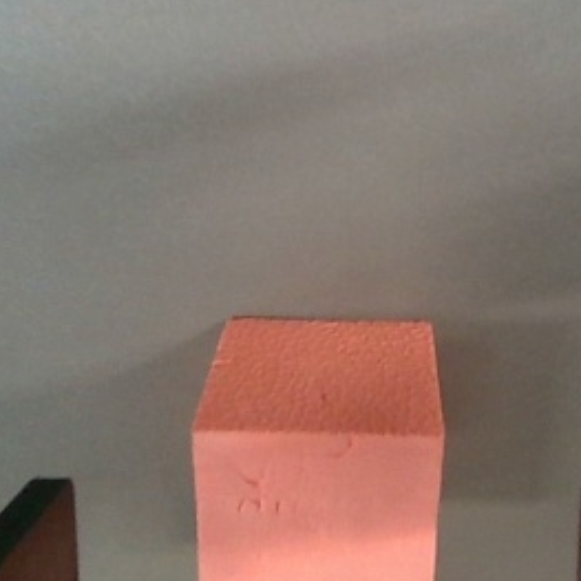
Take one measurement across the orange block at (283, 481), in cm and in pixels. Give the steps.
Actual span ≈ 5.6 cm
Edge pixels: (192, 480), (439, 484)
Span in the image = sqrt((439 - 192)^2 + (484 - 480)^2) = 247 px
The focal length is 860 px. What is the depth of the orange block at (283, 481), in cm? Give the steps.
Distance from the camera = focal length * actual span / span in the image = 860 * 5.6 / 247 = 19.5 cm
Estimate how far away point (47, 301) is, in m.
0.25
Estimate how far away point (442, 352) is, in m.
0.25
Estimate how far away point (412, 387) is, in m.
0.21
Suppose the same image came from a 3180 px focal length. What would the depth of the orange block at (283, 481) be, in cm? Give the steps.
Distance from the camera = focal length * actual span / span in the image = 3180 * 5.6 / 247 = 72.1 cm
